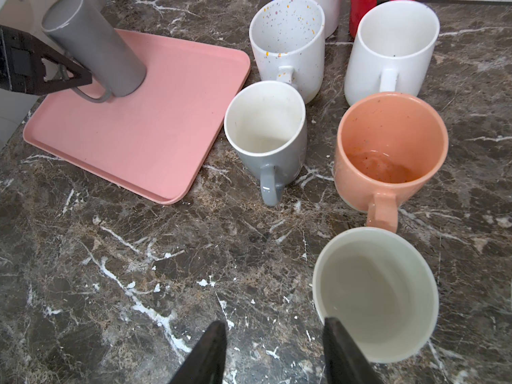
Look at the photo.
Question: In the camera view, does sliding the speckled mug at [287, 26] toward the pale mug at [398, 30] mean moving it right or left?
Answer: right

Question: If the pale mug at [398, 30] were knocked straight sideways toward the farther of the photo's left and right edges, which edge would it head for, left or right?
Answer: left

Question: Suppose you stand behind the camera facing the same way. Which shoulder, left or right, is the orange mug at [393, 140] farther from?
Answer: left

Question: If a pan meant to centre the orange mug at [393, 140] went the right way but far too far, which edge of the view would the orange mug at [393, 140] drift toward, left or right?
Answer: left

